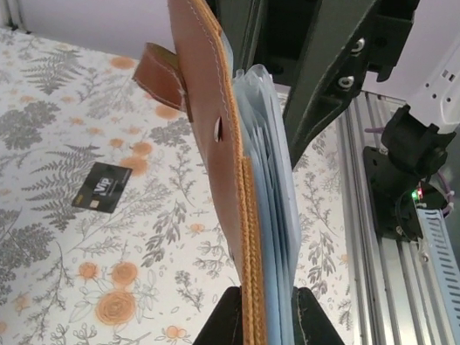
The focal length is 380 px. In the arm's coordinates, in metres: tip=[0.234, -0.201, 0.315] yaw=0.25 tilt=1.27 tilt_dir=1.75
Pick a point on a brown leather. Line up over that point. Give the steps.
Brown leather: pixel (159, 71)
Going straight down, the gripper lands at: (269, 309)
Offset right in the image ≈ -0.043 m
Offset up in the image ≈ 0.076 m
Image right, in the arm's axes = (cos(yaw), sin(yaw)) = (cos(0.25), sin(0.25)) = (0.969, 0.247)
Image up, in the arm's axes = (-sin(yaw), cos(yaw)) = (-0.247, 0.969)
Move = offset right × image right + offset up × image up = -0.043 × (0.969, 0.247) + 0.076 × (-0.247, 0.969) = (-0.060, 0.063) m
Target = tip + move = (0.234, -0.201) + (-0.060, 0.063) = (0.174, -0.138) m
Distance to move = √((-0.060)² + 0.063²) = 0.087 m
Lined up before the move (within 0.02 m)? 0.087 ≥ 0.02, so no
